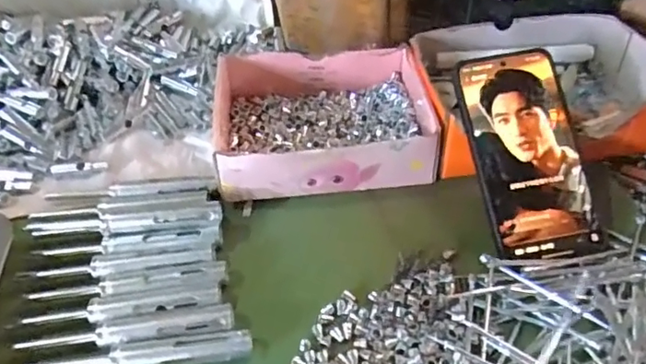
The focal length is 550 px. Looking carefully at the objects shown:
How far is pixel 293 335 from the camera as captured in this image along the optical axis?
370 mm

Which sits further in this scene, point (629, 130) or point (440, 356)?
point (629, 130)

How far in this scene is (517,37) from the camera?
0.522 meters

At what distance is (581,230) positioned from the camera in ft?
1.284

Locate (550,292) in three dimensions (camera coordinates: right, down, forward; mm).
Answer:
(147, 71, 358)

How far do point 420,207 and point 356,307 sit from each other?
102 millimetres

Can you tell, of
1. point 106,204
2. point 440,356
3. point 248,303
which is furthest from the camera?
point 106,204

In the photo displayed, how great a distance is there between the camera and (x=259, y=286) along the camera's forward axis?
397 mm

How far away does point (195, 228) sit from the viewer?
42.0cm

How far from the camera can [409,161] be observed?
43.1 cm

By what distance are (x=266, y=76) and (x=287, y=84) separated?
21 millimetres

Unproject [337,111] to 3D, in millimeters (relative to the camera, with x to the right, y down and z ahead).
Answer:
(14, -65, 511)

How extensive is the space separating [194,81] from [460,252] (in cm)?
32.0

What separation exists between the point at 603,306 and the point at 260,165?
0.824 ft

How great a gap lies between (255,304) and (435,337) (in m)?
0.124

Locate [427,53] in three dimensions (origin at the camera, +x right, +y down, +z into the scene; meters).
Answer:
(0.097, -0.119, 0.513)

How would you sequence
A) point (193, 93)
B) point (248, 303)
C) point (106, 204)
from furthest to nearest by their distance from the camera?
point (193, 93)
point (106, 204)
point (248, 303)

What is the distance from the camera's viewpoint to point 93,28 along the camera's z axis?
1.925 ft

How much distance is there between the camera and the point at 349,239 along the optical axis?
42.5cm

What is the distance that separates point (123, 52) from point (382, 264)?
1.152ft

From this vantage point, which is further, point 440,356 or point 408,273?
point 408,273

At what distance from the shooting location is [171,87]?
56.4cm

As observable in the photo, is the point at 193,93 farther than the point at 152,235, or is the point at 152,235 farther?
the point at 193,93
